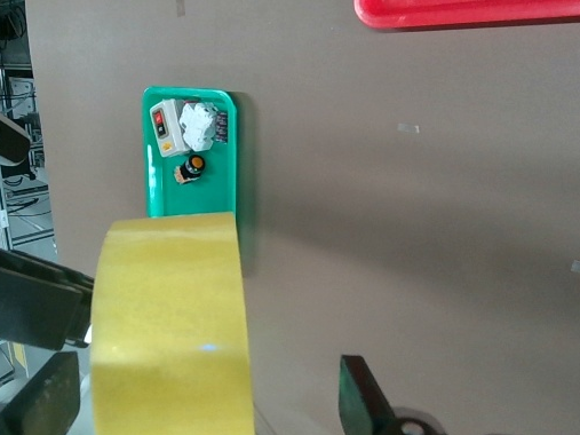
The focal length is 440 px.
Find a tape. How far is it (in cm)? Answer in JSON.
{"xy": [173, 398], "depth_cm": 16.9}
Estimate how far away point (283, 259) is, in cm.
75.3
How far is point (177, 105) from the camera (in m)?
0.807
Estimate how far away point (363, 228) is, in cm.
63.1
